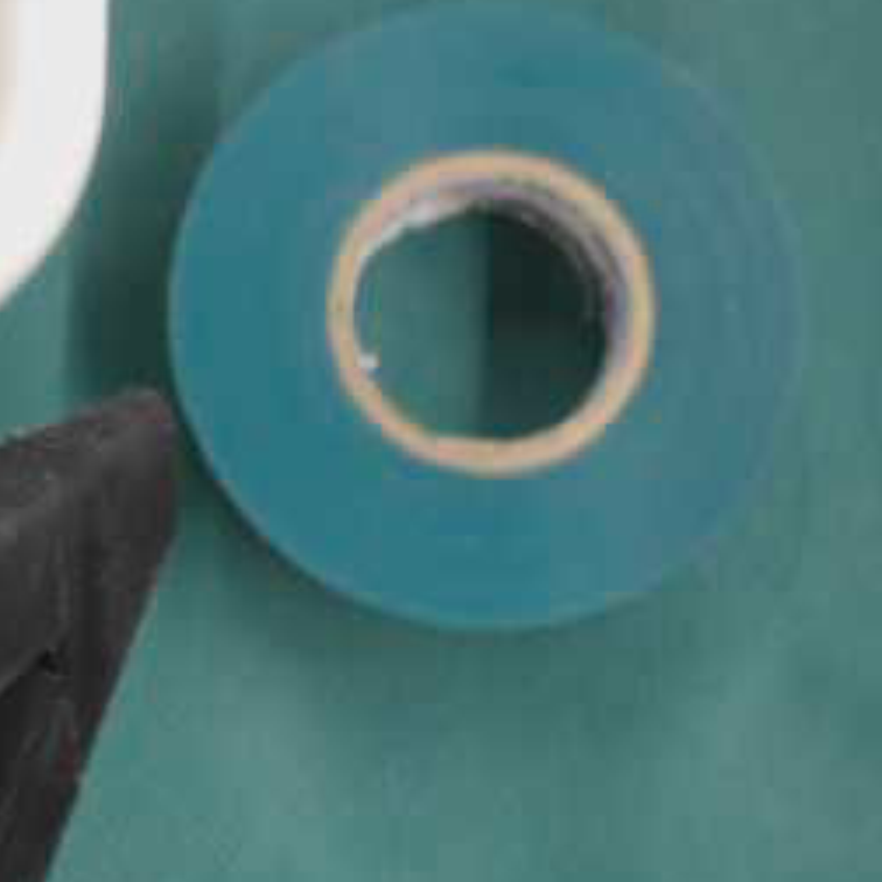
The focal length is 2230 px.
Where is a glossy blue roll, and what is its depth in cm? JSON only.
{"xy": [435, 544], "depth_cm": 25.0}
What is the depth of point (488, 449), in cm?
25.2
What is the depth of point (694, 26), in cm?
27.9
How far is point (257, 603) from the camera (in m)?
0.264
